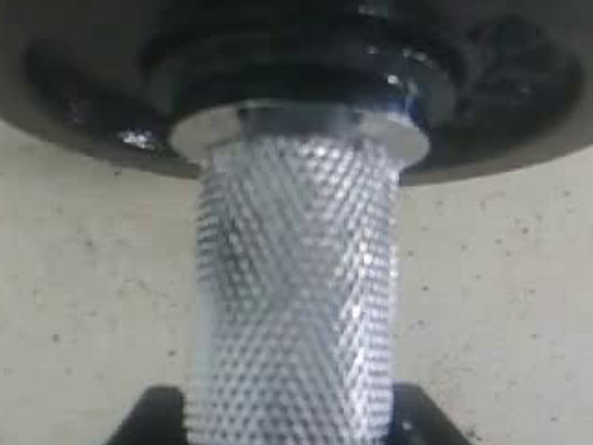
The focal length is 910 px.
Is the spot at pixel (170,242) or is the bar seen at (290,309) the farther one from the camera?
[A] the bar seen at (290,309)
[B] the spot at pixel (170,242)
Answer:
[B]
Depth of the spot at pixel (442,220) from the viewer?
[A] 9.3 centimeters
[B] 20.0 centimeters
Answer:
[B]
How far off is the spot at pixel (165,407) from whoever took this picture?
[A] 5.5 centimeters
[B] 10.9 centimeters
Answer:
[B]
